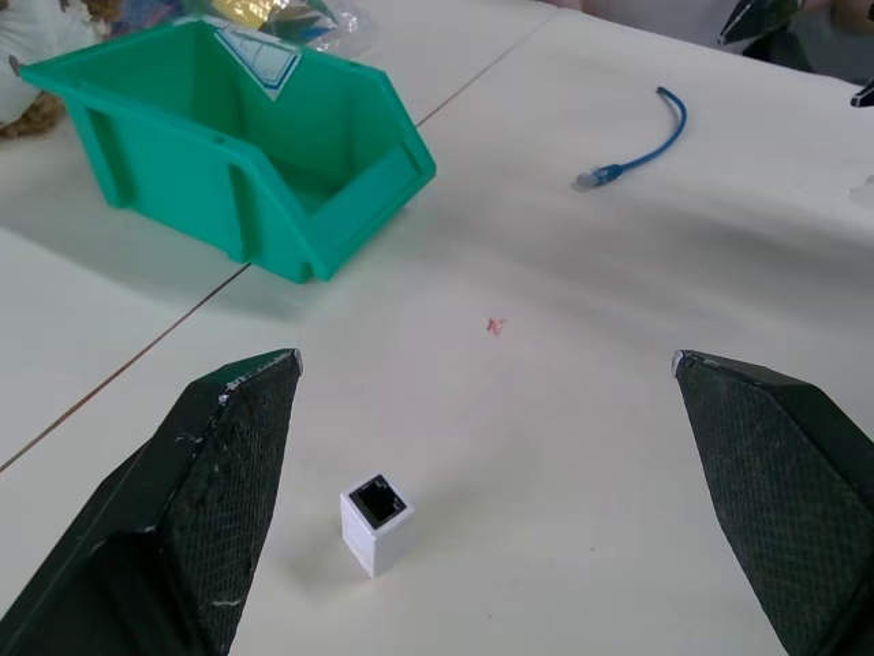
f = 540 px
Actual length of the bin, please. Report lengths in inches.
8.1
How far does the camera sit from the bin in inches?
9.2
